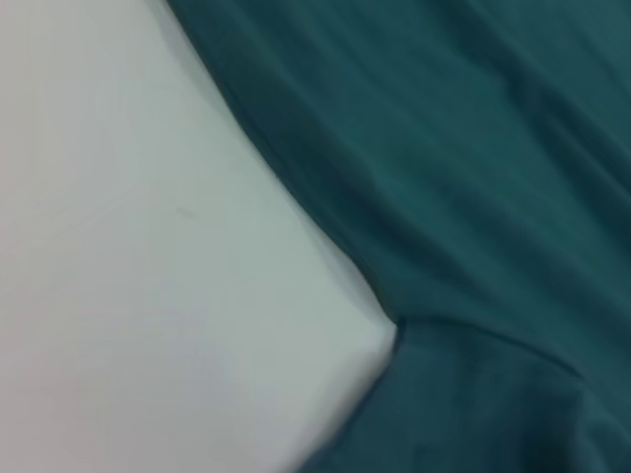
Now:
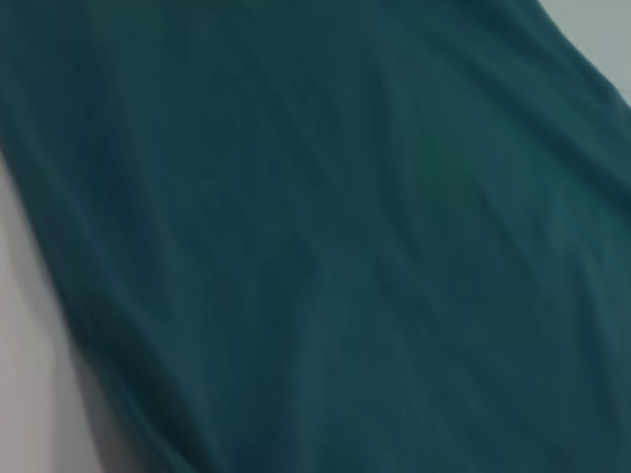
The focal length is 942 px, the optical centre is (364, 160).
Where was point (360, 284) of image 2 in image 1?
[474, 95]
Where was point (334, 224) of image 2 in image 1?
[442, 38]
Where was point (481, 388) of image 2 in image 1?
[605, 203]
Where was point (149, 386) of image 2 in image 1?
[276, 152]
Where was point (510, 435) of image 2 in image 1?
out of view
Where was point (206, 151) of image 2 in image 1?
out of view
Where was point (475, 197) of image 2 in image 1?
[578, 36]
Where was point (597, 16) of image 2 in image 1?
out of view
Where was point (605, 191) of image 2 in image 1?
out of view
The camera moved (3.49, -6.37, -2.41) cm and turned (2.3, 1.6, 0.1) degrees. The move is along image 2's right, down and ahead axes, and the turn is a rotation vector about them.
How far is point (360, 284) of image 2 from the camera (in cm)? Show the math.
Same point in image 1: (474, 95)
Lens distortion: small
Without the rotation = (474, 95) rotated by (-2.3, -1.6, -0.1) degrees = (447, 133)
Disparity in y = 133 - 284 = -151 px
Pixels from centre = 133 - 160 = -27 px
Depth = (focal length · move down - pixels from centre · move ahead) / disparity = (942 · (-6.37) - (-27) · (-2.41)) / (-151) = (-6000.54 - 65.07) / (-151) = -6065.61 / (-151) = 40.2 cm
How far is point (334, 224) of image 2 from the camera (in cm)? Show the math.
Same point in image 1: (442, 38)
Lens distortion: small
Without the rotation = (442, 38) rotated by (-2.3, -1.6, -0.1) degrees = (415, 76)
Disparity in y = 76 - 224 = -148 px
Pixels from centre = 76 - 160 = -84 px
Depth = (focal length · move down - pixels from centre · move ahead) / disparity = (942 · (-6.37) - (-84) · (-2.41)) / (-148) = (-6000.54 - 202.44) / (-148) = -6202.98 / (-148) = 41.9 cm
